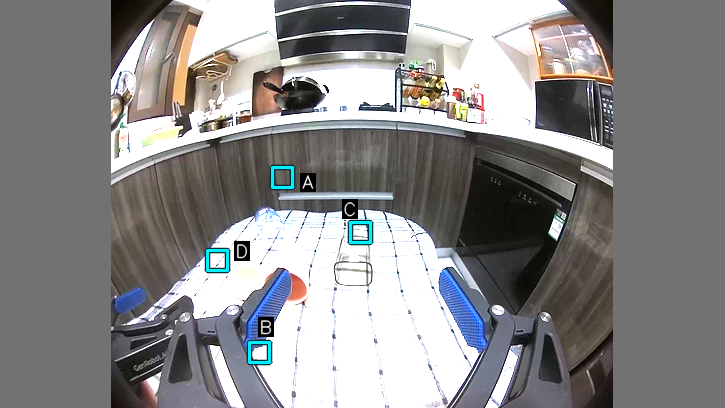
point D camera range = 0.365 metres
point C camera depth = 0.512 metres
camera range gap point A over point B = 0.712 metres
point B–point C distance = 0.379 metres
